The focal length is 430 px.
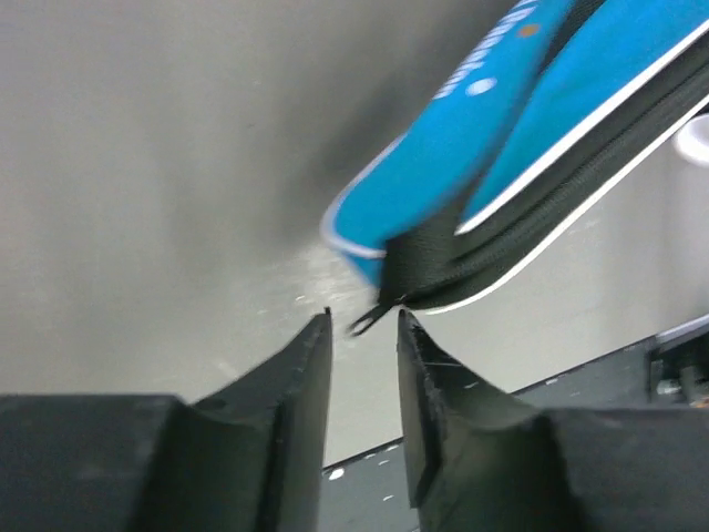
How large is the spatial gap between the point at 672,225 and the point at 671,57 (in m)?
0.33

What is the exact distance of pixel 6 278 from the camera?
0.565ft

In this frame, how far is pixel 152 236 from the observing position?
19.6cm

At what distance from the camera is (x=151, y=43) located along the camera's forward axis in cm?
18.8

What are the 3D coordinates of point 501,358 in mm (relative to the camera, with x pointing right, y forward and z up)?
(102, 311, -66)

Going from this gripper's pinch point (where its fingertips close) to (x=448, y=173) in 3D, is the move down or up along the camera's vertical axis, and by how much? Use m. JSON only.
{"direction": "up", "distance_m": 0.052}

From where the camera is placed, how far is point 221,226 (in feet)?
0.69

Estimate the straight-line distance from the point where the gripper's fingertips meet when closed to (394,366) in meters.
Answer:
0.13

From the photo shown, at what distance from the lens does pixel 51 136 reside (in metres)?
0.17

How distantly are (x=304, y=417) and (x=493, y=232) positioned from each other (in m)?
0.09

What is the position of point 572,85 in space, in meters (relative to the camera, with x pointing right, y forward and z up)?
(0.074, 0.150, 0.063)

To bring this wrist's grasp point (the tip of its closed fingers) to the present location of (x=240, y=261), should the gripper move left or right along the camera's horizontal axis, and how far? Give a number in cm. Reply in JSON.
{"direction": "left", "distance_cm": 6.1}

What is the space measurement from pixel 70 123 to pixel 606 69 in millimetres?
207

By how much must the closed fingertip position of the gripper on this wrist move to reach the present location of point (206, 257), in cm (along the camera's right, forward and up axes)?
(-7.5, 5.9, 2.4)

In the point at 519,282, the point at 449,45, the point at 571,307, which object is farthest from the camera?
the point at 571,307

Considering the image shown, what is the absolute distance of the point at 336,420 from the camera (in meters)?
0.25

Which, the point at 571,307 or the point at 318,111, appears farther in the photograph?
the point at 571,307

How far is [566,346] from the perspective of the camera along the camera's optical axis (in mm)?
346

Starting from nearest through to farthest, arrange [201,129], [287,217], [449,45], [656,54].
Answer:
[656,54] → [201,129] → [287,217] → [449,45]

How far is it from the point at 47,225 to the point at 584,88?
8.40 inches

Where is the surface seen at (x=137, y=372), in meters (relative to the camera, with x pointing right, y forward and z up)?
(-0.103, 0.199, -0.049)

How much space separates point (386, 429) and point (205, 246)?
0.512 ft

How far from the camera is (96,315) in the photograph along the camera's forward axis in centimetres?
18.9

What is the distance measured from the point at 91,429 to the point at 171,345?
187 mm

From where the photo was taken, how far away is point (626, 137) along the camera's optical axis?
14.5 centimetres

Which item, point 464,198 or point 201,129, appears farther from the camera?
point 201,129

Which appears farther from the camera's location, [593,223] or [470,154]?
[593,223]
